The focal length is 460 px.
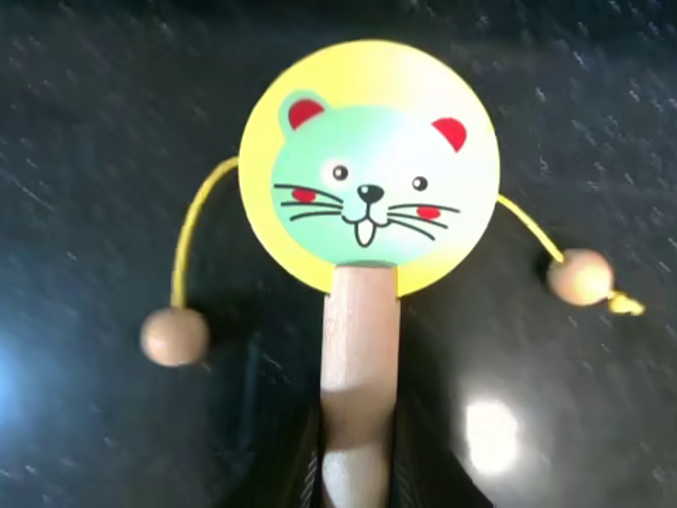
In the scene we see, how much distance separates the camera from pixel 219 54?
0.323 feet

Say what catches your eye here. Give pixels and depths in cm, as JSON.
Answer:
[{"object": "wooden rattle drum", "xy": [370, 174], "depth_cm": 7.7}]

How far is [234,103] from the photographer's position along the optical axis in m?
0.10

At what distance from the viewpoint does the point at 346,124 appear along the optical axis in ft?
0.25

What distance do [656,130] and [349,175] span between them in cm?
7.2

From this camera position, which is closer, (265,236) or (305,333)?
(265,236)

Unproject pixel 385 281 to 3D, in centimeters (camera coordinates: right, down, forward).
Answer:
(0.8, 0.5, 7.9)

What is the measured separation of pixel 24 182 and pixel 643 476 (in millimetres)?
147

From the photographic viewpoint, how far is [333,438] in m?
0.08

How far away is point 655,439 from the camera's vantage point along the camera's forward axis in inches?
3.86

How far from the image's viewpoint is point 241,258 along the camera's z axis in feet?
0.32

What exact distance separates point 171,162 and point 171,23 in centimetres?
2.9

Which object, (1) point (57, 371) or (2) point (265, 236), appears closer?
(2) point (265, 236)

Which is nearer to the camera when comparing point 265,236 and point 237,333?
point 265,236

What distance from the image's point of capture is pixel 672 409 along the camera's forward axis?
9.8cm

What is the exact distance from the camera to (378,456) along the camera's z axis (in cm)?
7.8

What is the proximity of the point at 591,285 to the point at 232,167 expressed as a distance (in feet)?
0.26

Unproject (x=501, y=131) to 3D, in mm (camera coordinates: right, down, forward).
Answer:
(35, -26, 98)
